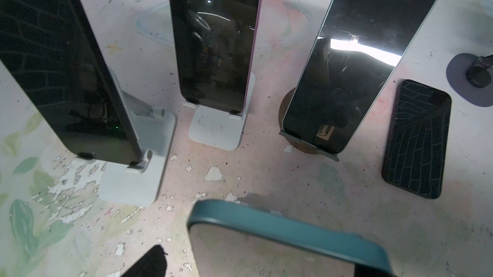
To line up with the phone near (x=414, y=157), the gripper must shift right.
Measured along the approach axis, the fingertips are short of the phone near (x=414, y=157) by 153 mm.
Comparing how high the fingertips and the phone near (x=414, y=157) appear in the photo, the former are lower.
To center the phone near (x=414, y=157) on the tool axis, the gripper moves 214 mm to the right and 38 mm down.
